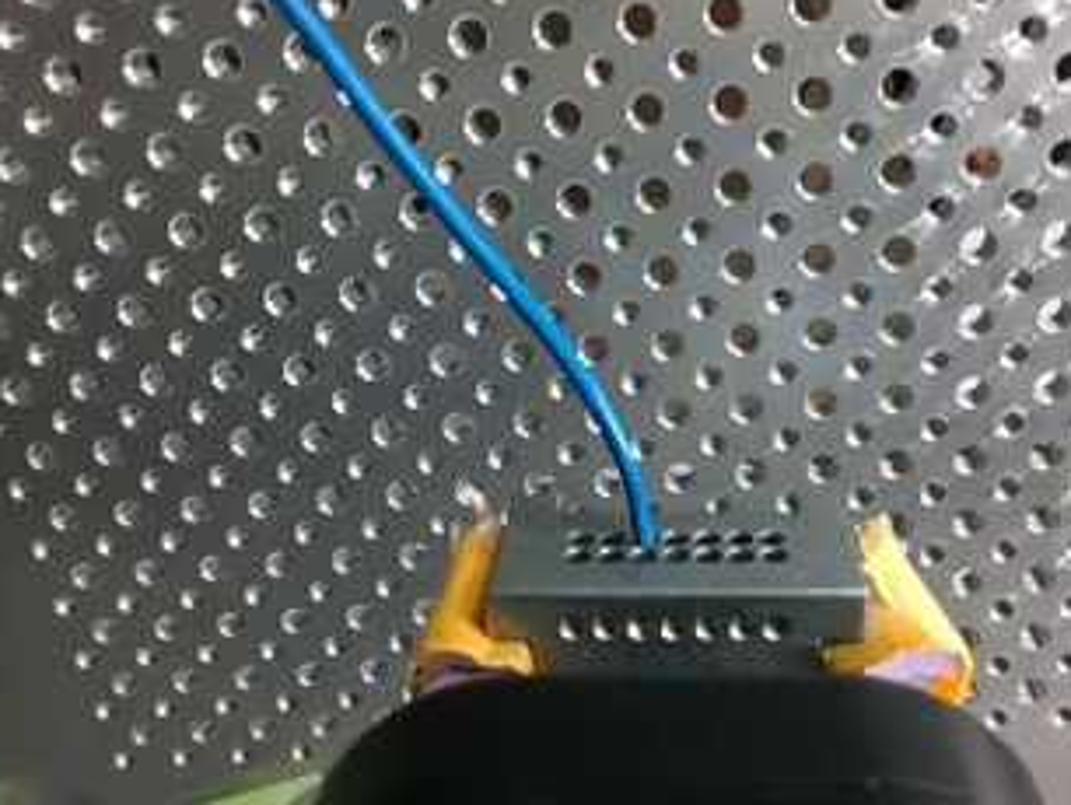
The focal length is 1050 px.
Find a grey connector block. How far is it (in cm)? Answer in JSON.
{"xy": [722, 603], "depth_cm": 12.2}
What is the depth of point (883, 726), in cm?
8.4
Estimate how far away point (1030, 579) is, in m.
0.312
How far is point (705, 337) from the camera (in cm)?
28.0
